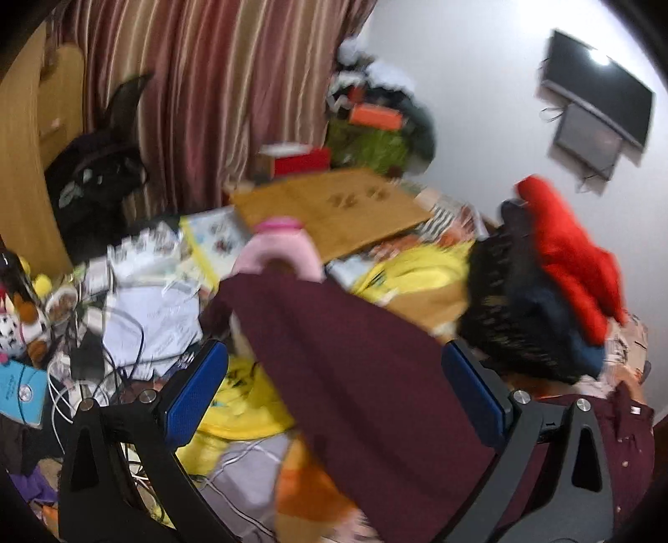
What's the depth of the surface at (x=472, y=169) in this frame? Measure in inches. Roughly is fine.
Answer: about 53 in
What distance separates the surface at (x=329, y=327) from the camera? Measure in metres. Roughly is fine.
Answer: about 0.26 m
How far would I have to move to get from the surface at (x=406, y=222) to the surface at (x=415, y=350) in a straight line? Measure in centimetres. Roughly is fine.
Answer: about 40 cm
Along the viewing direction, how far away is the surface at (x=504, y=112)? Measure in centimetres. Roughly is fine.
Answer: about 104 cm
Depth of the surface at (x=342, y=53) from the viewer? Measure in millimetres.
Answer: about 1315 mm
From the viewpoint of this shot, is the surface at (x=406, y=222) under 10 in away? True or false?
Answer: false
